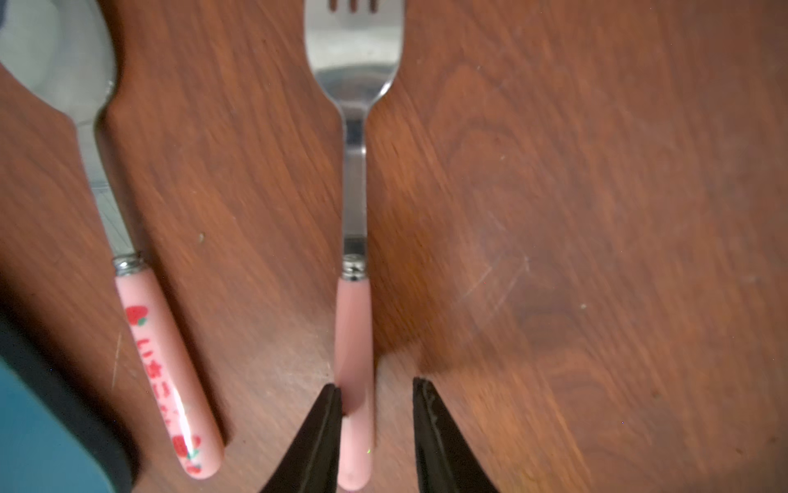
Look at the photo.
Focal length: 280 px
### Measure the sideways offset of the spoon at (56, 45) from the jaws.
8.6 cm to the left

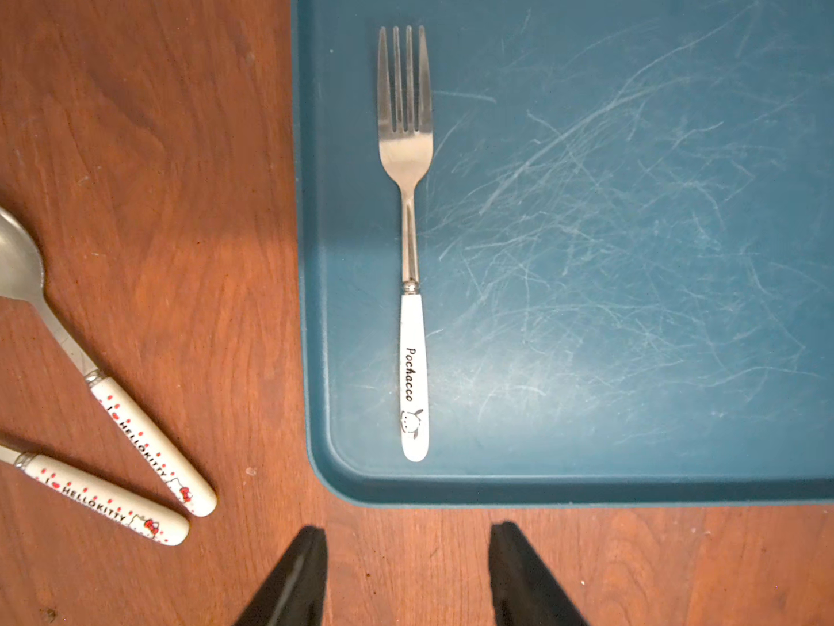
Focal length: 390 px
### Measure the sideways offset of the steel fork at (402, 109) from the jaws.
0.4 cm to the left

